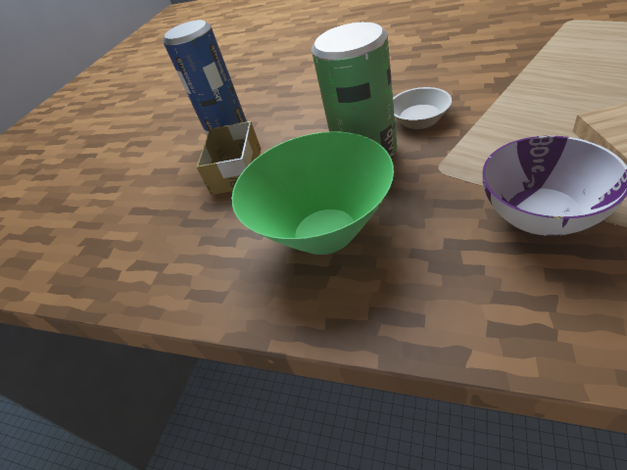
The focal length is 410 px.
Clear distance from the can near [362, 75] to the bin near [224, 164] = 8.8 cm
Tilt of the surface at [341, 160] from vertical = 31 deg
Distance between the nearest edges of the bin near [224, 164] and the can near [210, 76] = 1.1 cm
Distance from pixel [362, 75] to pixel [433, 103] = 15.3 cm
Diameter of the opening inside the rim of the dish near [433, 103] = 6.2 cm
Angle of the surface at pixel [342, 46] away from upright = 89 deg
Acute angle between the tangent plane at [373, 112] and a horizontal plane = 90 deg
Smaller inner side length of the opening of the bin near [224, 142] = 4.7 cm
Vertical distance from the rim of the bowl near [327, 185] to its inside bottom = 5.9 cm
